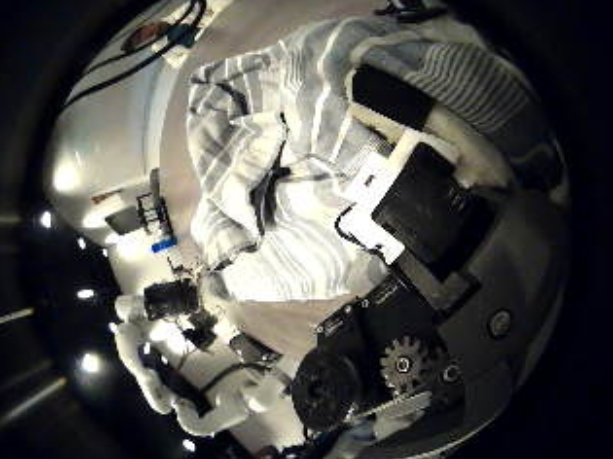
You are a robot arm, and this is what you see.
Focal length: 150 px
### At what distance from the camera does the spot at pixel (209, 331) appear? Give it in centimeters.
28.5

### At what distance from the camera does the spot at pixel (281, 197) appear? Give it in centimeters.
17.1

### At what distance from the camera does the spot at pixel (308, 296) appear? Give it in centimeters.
20.9

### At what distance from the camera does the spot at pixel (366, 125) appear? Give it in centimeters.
9.6

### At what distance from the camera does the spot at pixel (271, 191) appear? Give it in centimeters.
17.6

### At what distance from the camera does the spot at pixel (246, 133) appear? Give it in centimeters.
16.7

